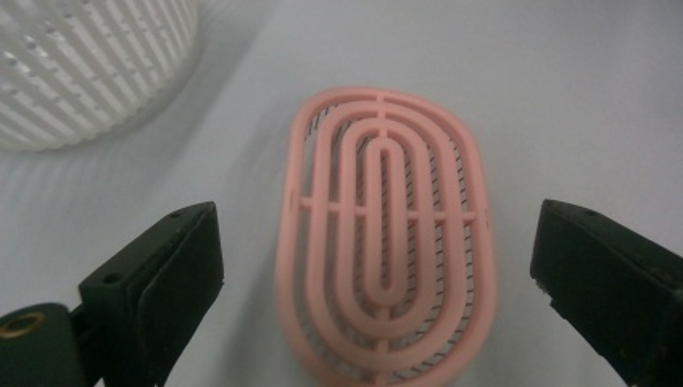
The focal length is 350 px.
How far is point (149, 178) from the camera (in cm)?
14.9
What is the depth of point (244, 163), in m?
0.157
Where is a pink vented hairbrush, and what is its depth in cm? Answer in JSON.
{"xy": [385, 271], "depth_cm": 11.6}
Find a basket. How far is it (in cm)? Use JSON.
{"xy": [95, 62], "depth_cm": 11.9}
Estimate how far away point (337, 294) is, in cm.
10.9
